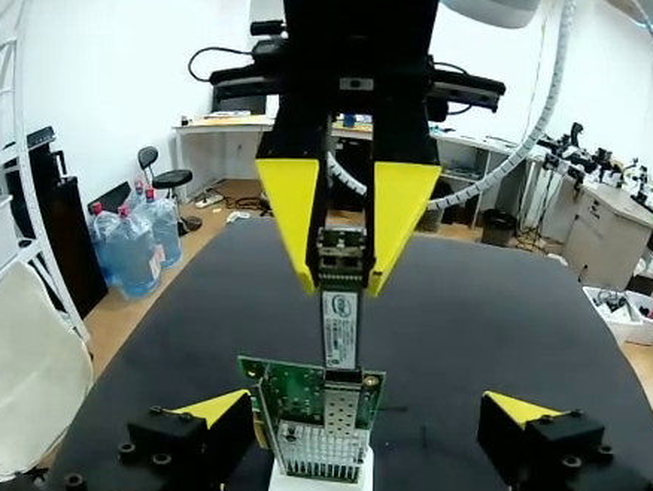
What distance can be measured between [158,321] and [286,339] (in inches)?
6.73

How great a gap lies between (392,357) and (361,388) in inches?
8.11

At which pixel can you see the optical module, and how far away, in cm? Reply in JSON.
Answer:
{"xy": [343, 311], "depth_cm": 11.3}

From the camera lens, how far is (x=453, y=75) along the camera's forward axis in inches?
5.57

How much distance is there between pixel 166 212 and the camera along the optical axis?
1684 mm

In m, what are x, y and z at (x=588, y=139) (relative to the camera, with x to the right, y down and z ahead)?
(2.334, -1.082, 2.022)

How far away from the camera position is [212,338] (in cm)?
33.3

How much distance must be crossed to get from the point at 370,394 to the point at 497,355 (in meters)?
0.265

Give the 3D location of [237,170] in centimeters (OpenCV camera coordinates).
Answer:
(-95.3, -80.4, 320.5)

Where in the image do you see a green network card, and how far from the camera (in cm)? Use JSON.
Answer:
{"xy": [316, 411], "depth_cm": 13.9}

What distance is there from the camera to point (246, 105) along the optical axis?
9.172 ft

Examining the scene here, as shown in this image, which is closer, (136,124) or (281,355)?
(281,355)

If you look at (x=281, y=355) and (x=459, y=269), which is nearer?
(x=281, y=355)

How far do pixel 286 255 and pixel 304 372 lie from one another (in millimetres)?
372

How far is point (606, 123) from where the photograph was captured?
1871 mm

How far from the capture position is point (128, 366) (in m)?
0.283

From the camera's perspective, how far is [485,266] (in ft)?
1.611

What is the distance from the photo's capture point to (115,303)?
1484mm

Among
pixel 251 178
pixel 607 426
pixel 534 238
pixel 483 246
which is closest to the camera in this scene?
pixel 607 426
